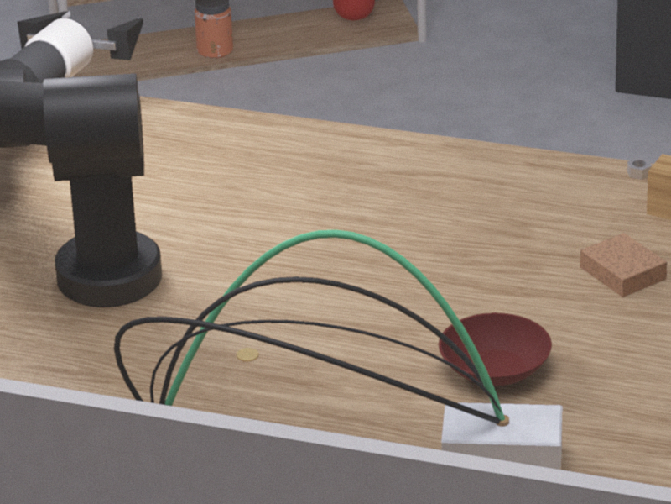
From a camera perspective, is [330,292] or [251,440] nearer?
[251,440]

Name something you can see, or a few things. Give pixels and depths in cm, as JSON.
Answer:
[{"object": "coin", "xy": [247, 354], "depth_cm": 301.9}, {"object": "bowl", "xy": [501, 346], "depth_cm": 301.0}]

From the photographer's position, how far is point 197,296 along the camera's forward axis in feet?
10.240

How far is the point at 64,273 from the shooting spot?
3110 mm

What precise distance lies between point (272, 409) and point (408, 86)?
2071 millimetres

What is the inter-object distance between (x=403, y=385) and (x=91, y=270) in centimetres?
51.0

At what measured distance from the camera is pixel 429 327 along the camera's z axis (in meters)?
2.796

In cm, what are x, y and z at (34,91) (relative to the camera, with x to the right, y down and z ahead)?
(-32.7, -17.5, 307.0)

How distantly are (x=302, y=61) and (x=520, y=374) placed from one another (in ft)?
7.158

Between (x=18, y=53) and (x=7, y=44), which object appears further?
(x=7, y=44)

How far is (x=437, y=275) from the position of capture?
3.141 m

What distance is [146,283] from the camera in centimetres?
311.2

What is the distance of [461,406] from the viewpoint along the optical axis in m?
2.770

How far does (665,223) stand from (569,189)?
13.1 centimetres

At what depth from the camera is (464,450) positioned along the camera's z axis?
279.5 cm

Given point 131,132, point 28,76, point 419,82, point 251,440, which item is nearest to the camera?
point 251,440

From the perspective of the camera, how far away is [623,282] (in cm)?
308.1

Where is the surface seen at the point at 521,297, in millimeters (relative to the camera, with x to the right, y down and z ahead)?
(204, 50, 3099)
